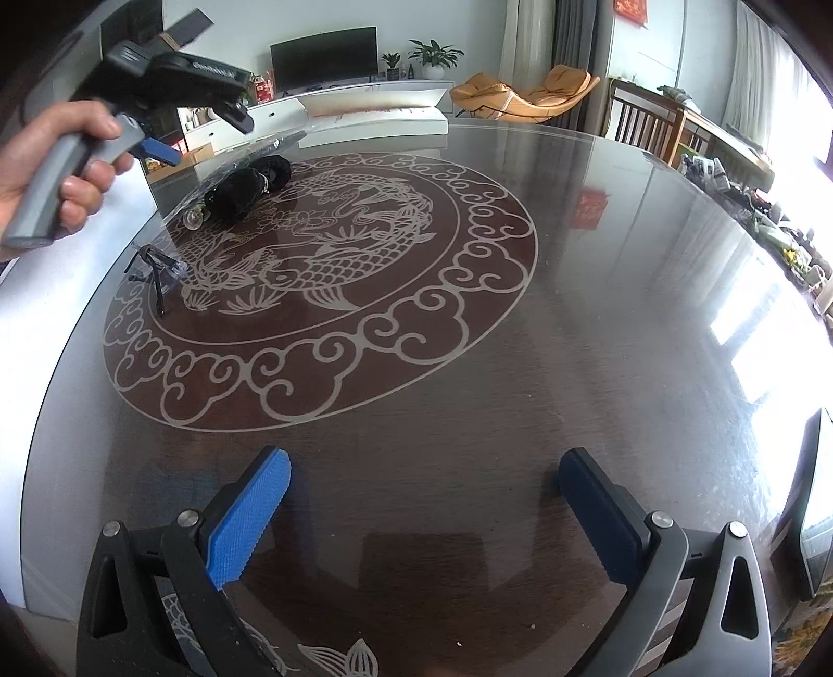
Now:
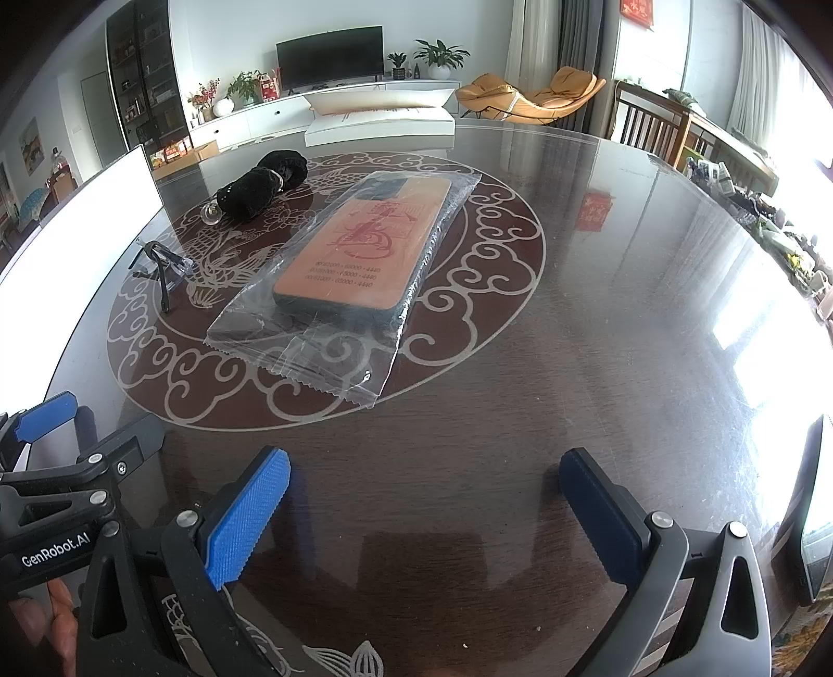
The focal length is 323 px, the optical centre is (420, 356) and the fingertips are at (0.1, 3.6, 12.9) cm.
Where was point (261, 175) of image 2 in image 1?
[247, 176]
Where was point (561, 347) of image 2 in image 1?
[552, 343]
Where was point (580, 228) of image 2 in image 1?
[575, 226]
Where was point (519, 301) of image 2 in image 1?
[511, 299]
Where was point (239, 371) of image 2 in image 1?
[233, 372]
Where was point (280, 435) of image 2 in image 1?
[274, 435]
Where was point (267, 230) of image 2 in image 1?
[260, 232]
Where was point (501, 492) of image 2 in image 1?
[491, 489]
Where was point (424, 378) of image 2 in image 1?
[416, 377]
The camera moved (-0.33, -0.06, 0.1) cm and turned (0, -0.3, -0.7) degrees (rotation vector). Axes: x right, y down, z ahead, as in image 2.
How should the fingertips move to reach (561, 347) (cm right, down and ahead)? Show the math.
Same point in image 1: (552, 343)
Lens distortion: small
Corrected for the turn = (552, 343) rotated by (0, 0.3, 0.7) degrees = (554, 345)
Disparity in x = 554 - 561 = -7 px, too small to triangulate
Depth: about 15.0 cm
Right of the camera: about 7.0 cm
Down from the camera: about -0.5 cm
Offset = (right, down, depth) - fingertips = (7.0, -0.5, 15.0) - (0.1, 3.6, 12.9) = (6.9, -4.1, 2.1) cm
Is that point where the fingertips would close? no
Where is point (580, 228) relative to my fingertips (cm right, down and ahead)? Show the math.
Same point in image 1: (575, 226)
Lens distortion: too large to triangulate
Depth: about 22.0 cm
Right of the camera: about 12.7 cm
Down from the camera: about -10.3 cm
Offset = (right, down, depth) - fingertips = (12.7, -10.3, 22.0) - (0.1, 3.6, 12.9) = (12.6, -13.9, 9.1) cm
Is that point where the fingertips would close? no
